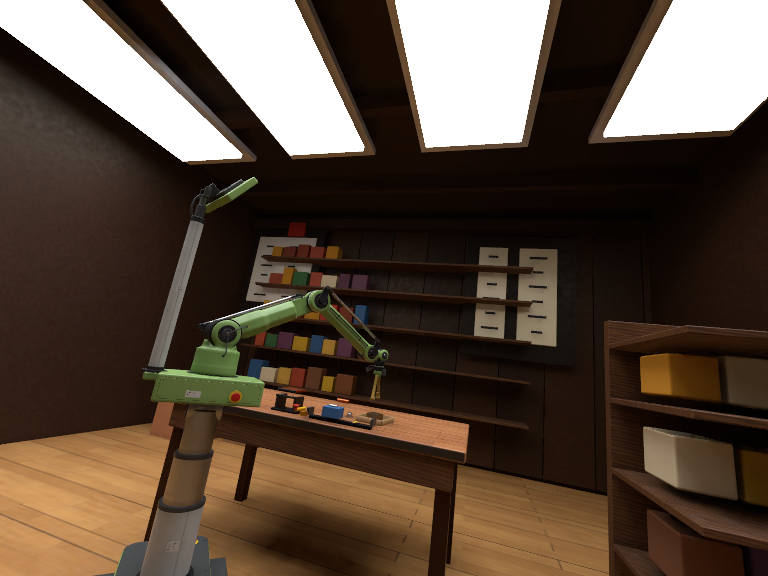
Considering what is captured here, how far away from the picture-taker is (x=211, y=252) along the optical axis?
495.9 cm

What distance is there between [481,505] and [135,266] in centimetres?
453.9

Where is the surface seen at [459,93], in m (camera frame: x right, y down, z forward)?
(0.578, -1.489, 2.500)

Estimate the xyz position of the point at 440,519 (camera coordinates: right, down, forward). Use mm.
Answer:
(248, 1015, 1432)

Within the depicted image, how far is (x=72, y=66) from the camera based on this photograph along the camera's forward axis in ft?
9.033

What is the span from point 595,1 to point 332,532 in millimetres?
3832

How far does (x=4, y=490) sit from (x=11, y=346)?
1.377 meters

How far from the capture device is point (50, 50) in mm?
2620

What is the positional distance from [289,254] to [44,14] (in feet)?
11.087

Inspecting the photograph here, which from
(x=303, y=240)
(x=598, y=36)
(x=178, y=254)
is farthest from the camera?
(x=303, y=240)

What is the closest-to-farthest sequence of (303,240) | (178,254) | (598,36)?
(598,36) < (178,254) < (303,240)

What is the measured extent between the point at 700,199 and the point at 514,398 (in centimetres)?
290.8

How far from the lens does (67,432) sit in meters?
3.336

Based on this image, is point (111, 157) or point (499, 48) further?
point (111, 157)

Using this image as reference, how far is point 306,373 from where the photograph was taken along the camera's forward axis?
15.550 ft

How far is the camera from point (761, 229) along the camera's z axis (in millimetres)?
2533

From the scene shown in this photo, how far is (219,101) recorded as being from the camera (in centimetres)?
337.3

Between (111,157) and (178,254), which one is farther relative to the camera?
(178,254)

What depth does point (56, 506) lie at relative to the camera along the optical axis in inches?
80.01

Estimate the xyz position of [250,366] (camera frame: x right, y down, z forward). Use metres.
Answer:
(-2.038, 1.199, 4.986)

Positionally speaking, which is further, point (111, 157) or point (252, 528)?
point (111, 157)

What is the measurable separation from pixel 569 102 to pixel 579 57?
43.4cm

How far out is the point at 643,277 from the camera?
4183 millimetres
